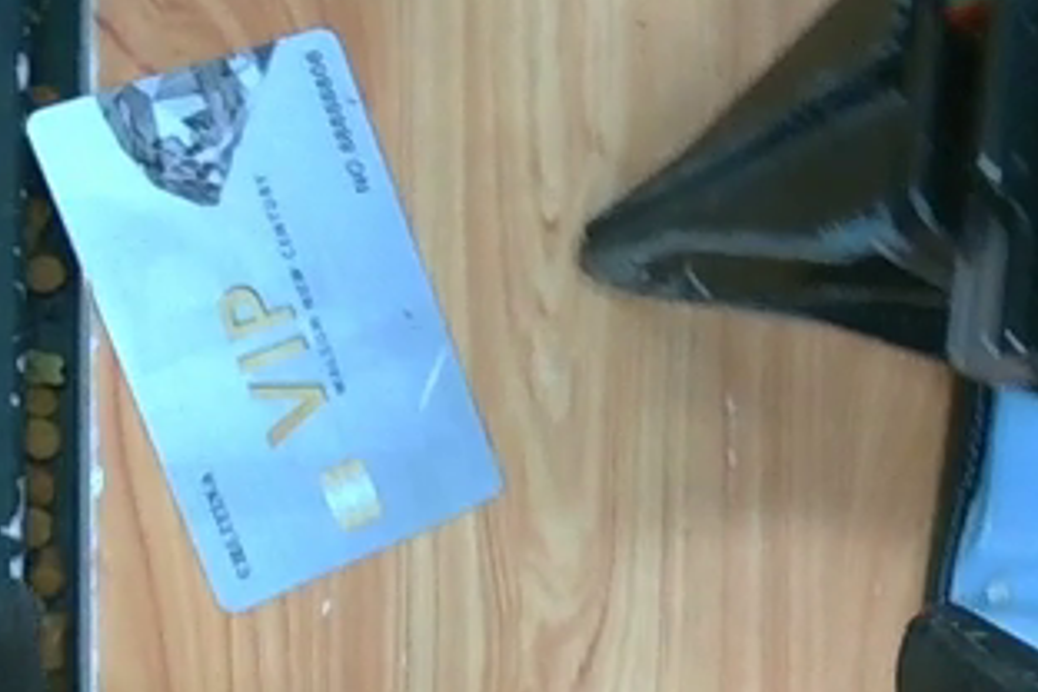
[request] how long is the thin whitish credit card at pixel <221, 184> actually, not in the image
(in cm) No need to be exact. Don't use digits.
[reply] nine centimetres
[request] Is the thin whitish credit card at pixel <221, 184> small enough across to fit a 2.3 centimetres opening?
[reply] no
